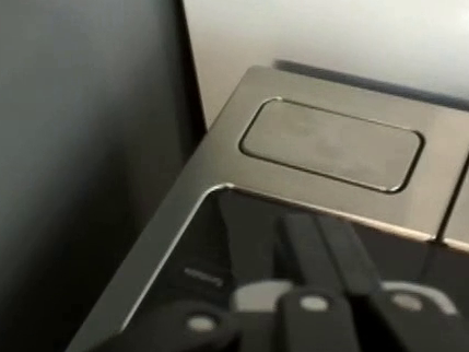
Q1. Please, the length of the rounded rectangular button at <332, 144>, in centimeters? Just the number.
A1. 6.4

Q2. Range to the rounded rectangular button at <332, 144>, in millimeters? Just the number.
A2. 305

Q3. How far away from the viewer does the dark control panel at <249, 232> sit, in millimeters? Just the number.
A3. 286

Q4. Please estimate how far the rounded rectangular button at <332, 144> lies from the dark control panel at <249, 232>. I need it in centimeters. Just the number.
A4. 5.0

